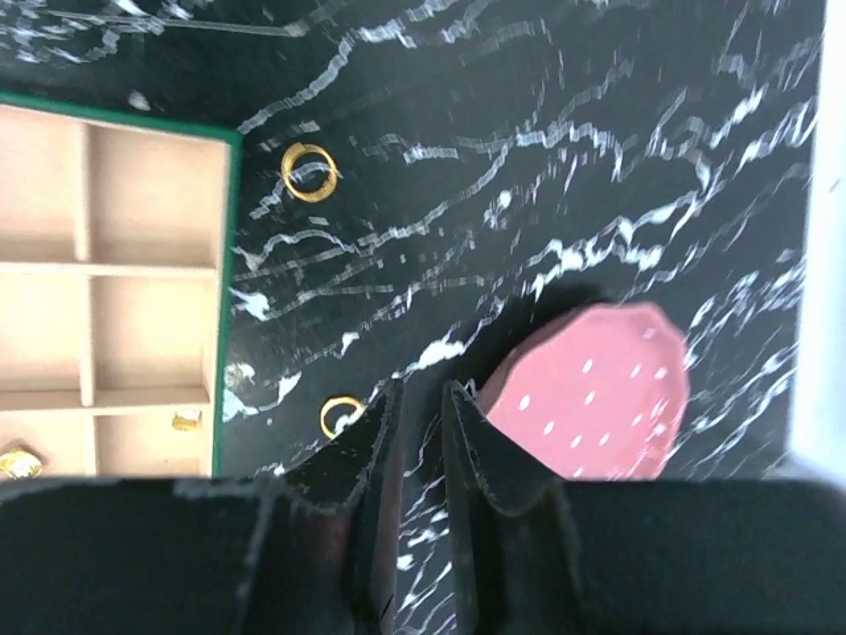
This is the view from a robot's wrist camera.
The gap from the gripper tips to the pink dotted plate @ <588, 396> is around 22 centimetres.
